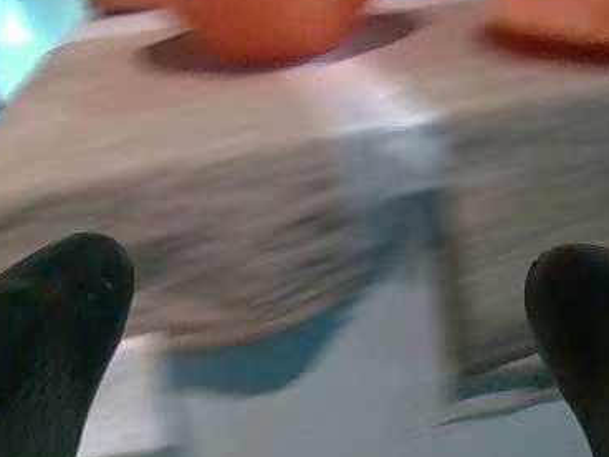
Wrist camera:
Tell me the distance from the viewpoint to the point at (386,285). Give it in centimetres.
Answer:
Roughly 34.8 cm.
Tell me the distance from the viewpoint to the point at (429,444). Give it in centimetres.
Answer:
Roughly 41.2 cm.
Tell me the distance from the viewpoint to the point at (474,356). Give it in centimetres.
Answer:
Roughly 35.2 cm.
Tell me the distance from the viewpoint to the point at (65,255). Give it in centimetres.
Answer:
Roughly 8.7 cm.
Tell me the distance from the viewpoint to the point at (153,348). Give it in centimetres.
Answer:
Roughly 32.7 cm.
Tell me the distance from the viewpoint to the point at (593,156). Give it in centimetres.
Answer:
Roughly 31.0 cm.
